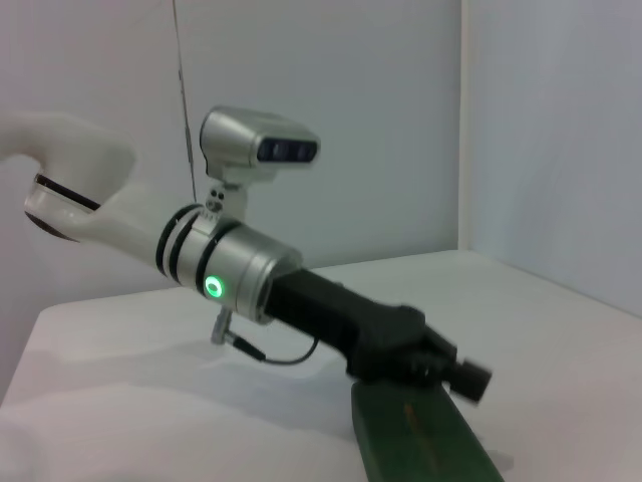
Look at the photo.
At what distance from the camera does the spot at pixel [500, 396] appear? 49.8 centimeters.
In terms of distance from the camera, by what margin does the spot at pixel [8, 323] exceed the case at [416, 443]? 39.4 centimeters.
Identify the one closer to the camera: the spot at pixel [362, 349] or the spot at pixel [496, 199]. The spot at pixel [362, 349].
